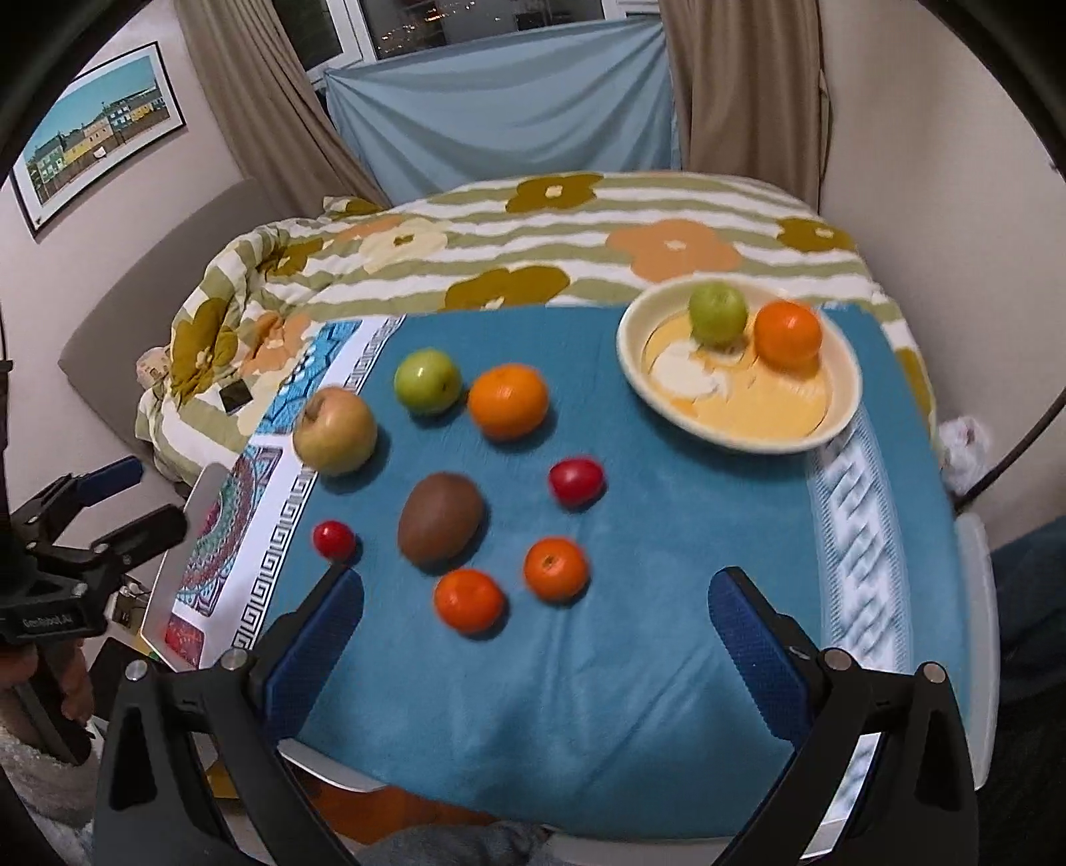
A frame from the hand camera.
### width of the kiwi at (x=442, y=515)?
4.7 centimetres

### Any idea how wide the green apple at (x=427, y=383) is?
5.1 centimetres

### Does the small orange at (x=508, y=398) measure less than 6.9 centimetres from side to side?
yes

### Identify the one closer to the camera: the cream plate at (x=657, y=305) or the kiwi at (x=442, y=515).
the kiwi

